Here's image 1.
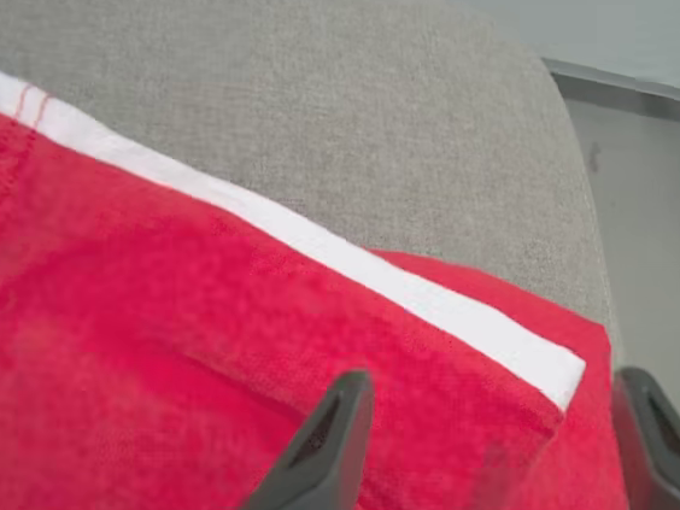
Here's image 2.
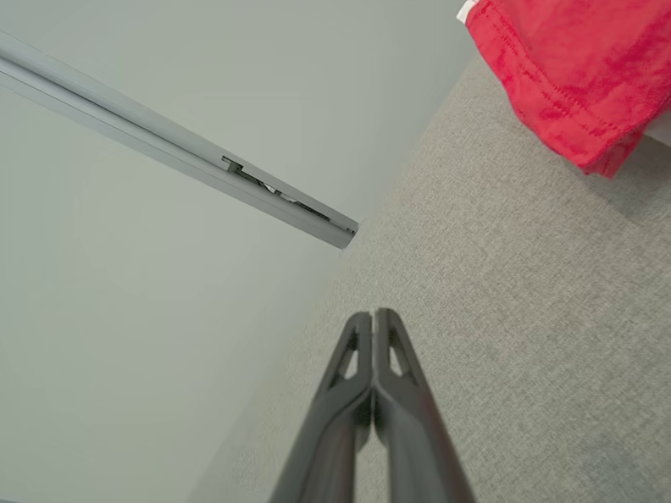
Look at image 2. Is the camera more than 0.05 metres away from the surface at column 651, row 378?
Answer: yes
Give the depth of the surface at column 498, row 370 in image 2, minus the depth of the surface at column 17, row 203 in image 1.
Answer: -0.034 metres
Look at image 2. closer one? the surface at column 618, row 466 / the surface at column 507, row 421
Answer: the surface at column 618, row 466
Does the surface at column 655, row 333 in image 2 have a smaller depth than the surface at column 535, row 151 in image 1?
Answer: yes
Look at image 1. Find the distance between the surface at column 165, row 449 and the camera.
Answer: roughly 0.192 metres
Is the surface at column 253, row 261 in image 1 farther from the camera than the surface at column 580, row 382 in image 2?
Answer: yes
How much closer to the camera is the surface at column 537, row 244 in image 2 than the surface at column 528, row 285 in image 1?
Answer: 0.042 metres
